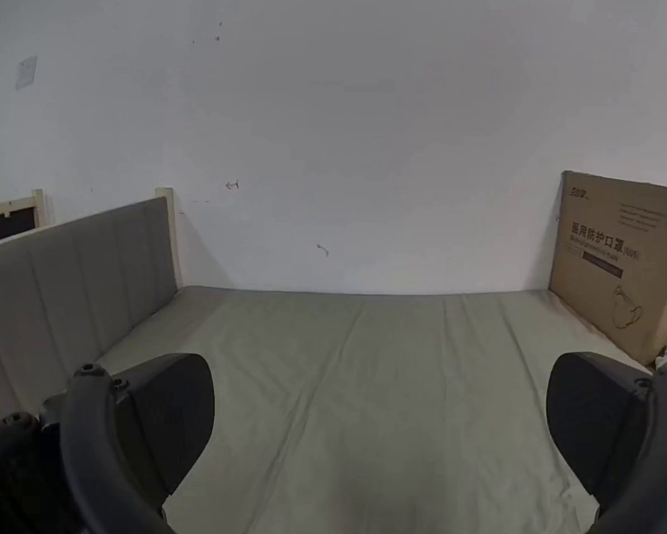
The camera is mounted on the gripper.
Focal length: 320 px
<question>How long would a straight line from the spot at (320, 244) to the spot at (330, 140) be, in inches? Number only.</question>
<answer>14.3</answer>
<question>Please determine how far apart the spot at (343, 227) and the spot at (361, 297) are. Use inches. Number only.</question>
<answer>10.2</answer>
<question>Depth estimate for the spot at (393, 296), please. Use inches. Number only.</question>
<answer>45.3</answer>
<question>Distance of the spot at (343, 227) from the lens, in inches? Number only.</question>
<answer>43.4</answer>
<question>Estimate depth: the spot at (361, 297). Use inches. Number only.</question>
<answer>45.1</answer>
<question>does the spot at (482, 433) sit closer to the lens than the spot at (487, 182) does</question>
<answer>yes</answer>
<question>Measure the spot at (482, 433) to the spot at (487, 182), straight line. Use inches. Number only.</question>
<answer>33.1</answer>
